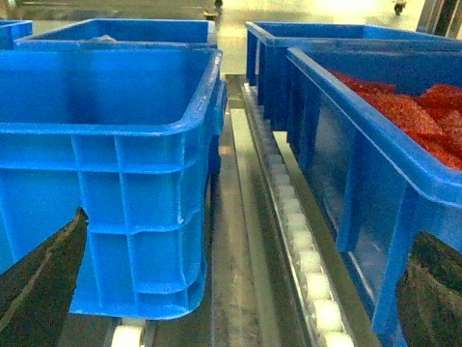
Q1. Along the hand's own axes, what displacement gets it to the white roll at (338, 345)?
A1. 9.3 cm right, 20.5 cm down and 10.2 cm forward

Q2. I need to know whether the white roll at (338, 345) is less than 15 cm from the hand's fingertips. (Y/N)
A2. N

